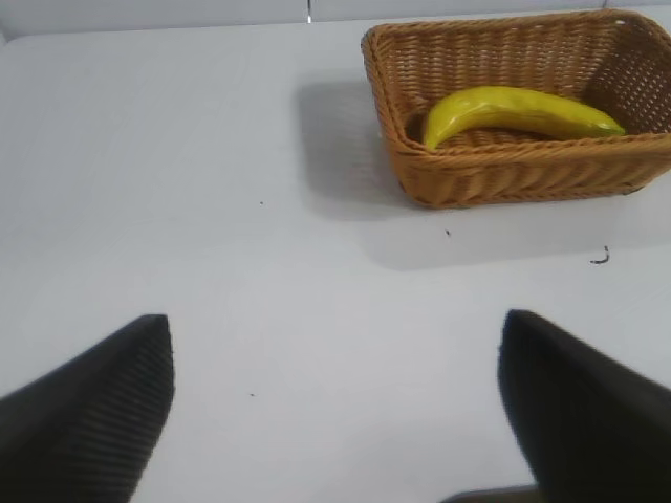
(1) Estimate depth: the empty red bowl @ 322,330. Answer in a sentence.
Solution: I can't see the empty red bowl here.
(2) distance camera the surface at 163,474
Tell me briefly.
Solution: Close to 12.2 in.
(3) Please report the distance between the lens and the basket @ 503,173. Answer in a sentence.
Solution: The basket @ 503,173 sits about 15.2 in away.
